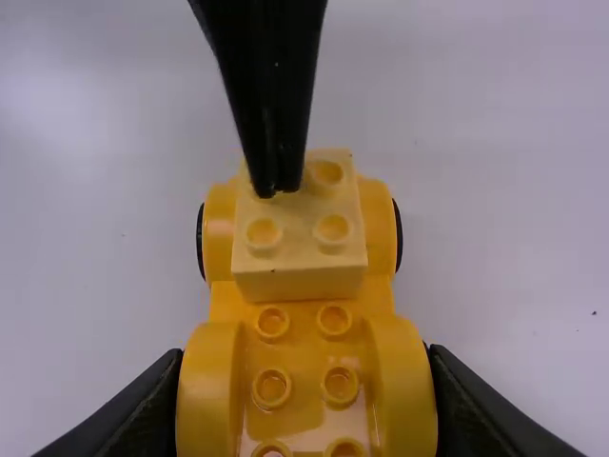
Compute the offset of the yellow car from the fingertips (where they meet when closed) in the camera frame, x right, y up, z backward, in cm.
-0.1, 1.7, 0.0
